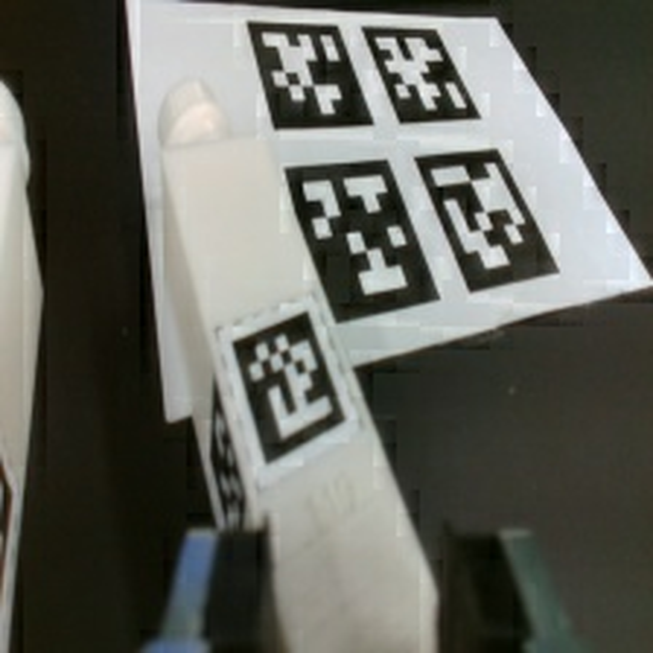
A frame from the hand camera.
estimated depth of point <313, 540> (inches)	3.3
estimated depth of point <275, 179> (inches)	5.2
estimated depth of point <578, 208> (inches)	8.6
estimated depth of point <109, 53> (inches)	7.4
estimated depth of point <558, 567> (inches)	5.4
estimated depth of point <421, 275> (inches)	6.9
